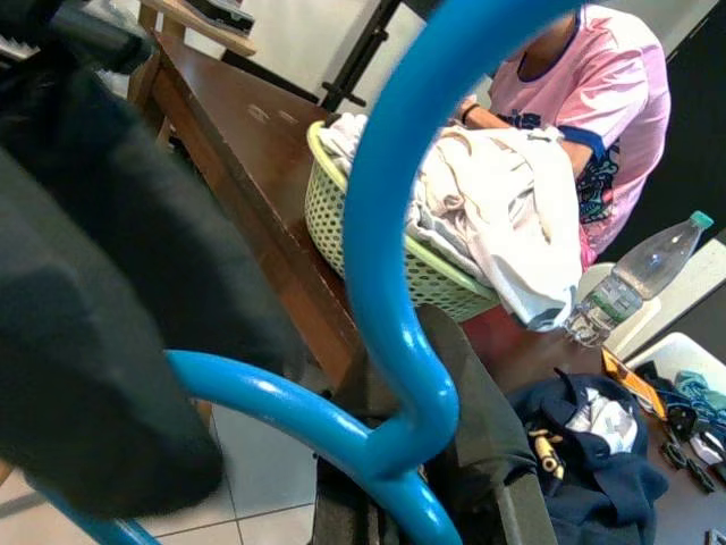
Tell me the depth offset from the surface at (209, 379) to the surface at (627, 500). Give it in cm.
31.5 centimetres.
Tell me the depth offset from the surface at (126, 519) to the surface at (546, 461). Give it in cm.
30.2 centimetres.
Tell me the depth offset from the surface at (298, 424) to the surface at (466, 302). Give it in cm.
36.6 centimetres.
What is the true 3D distance from the surface at (627, 500) to the surface at (466, 302)? Give it in cm.
21.1 centimetres.
At what distance from the camera does the surface at (216, 481) appear? Give it in cm.
8.0 centimetres.
